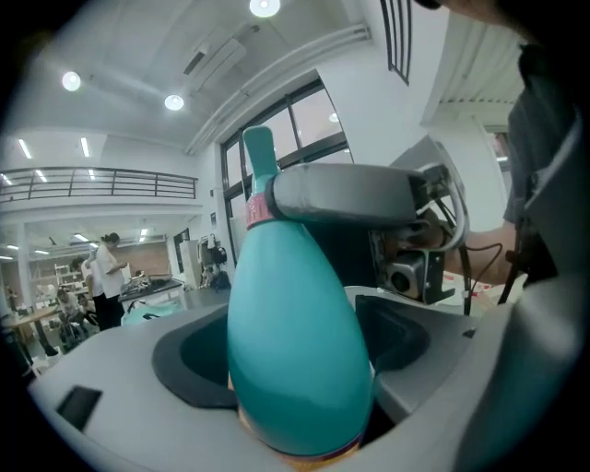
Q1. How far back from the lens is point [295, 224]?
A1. 7.8 centimetres.

